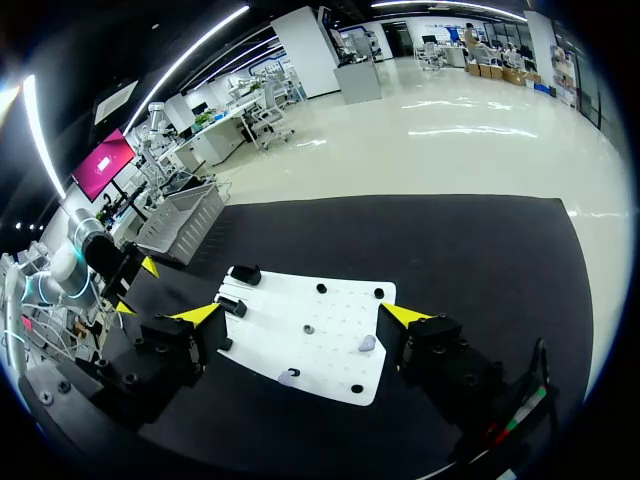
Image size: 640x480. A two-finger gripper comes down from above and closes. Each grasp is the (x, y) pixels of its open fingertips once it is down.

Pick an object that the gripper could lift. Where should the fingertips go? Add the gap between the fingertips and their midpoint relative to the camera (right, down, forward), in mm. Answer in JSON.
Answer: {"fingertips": [[232, 281], [273, 271]], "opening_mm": 86, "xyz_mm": [-97, 75, 351]}

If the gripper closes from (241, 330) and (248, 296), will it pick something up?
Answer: Yes

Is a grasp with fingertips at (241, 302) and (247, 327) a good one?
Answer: Yes

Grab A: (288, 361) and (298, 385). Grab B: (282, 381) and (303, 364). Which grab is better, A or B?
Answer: A

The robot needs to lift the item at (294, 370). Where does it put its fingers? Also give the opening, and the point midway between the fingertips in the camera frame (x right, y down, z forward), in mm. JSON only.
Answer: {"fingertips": [[279, 360], [311, 383]], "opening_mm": 55, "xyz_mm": [-16, 171, 221]}

